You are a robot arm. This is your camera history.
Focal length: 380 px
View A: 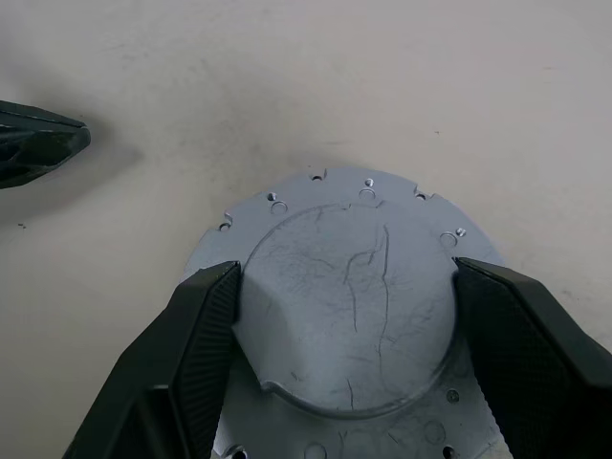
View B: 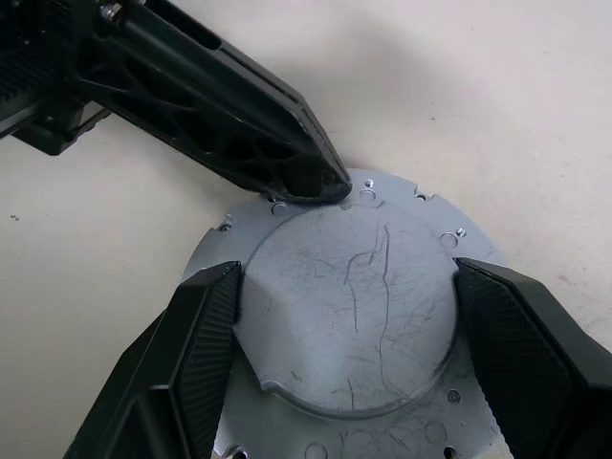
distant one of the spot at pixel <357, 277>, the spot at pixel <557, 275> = the spot at pixel <557, 275>
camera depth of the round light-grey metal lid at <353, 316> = 9.1 cm
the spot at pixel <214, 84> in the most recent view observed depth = 8.4 cm
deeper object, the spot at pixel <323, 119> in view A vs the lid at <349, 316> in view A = the spot at pixel <323, 119> in view A
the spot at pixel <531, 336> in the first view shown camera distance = 6.5 cm
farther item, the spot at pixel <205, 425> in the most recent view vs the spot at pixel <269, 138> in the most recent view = the spot at pixel <269, 138> in the most recent view
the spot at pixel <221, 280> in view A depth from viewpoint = 8.2 cm
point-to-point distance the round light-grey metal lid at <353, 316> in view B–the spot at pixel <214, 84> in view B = 6.3 cm
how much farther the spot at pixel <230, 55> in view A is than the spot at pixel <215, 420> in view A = 10.9 cm
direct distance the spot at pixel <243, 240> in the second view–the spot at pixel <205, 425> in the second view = 4.8 cm
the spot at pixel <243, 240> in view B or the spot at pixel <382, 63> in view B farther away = the spot at pixel <382, 63> in view B
